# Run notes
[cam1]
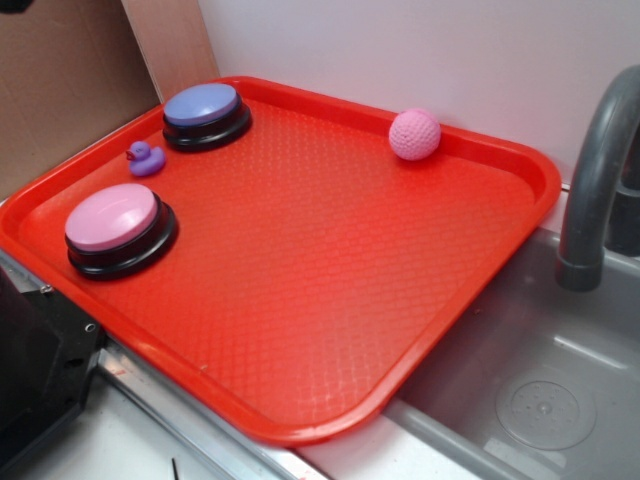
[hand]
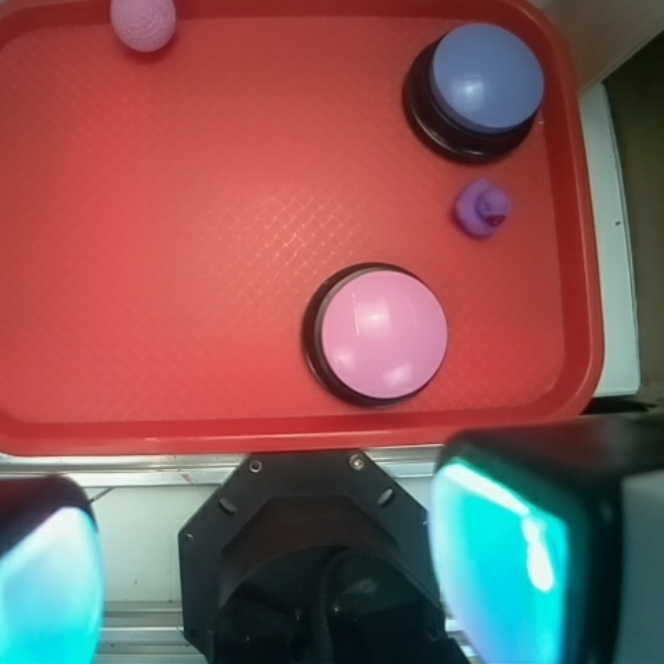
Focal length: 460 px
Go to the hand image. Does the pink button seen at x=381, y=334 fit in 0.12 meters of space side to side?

yep

